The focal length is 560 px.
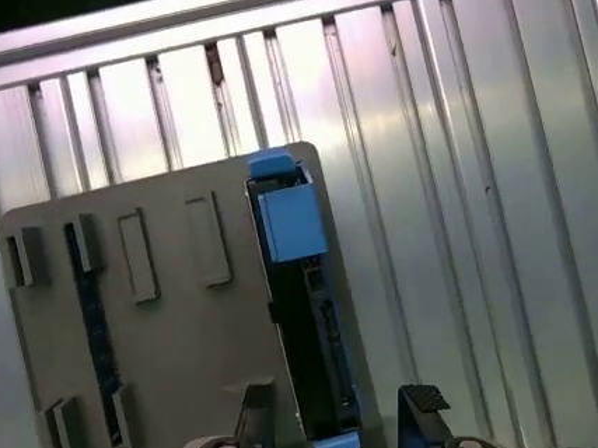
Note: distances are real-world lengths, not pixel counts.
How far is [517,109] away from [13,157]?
0.335 meters

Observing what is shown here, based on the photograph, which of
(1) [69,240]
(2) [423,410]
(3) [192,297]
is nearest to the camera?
(2) [423,410]

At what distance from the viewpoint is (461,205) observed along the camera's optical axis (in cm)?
36.7

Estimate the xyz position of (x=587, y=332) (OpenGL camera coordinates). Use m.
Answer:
(0.192, -0.072, -0.370)

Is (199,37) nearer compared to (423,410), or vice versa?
(423,410)

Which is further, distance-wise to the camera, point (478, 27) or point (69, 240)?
point (478, 27)

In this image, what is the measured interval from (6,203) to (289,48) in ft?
0.697

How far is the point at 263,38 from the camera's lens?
364mm

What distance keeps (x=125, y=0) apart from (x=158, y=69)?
95.3 cm

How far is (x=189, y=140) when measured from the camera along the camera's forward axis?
0.363 metres

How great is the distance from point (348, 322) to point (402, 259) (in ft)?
0.178

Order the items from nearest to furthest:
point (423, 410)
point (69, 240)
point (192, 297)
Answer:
point (423, 410), point (69, 240), point (192, 297)

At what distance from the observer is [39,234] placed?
0.351 m

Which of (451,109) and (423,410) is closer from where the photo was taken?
(423,410)

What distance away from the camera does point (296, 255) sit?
0.671ft

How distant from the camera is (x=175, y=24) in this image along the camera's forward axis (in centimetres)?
37.0

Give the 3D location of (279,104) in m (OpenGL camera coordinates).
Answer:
(-0.013, 0.079, -0.365)

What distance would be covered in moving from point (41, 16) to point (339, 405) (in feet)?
4.116

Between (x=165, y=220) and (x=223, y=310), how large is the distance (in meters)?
0.067

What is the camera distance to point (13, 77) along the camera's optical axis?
1.184 feet

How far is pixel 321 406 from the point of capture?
20.9 centimetres

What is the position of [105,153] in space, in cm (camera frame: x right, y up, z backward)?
(-12.7, 4.7, -36.5)

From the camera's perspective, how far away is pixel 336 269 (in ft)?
1.181
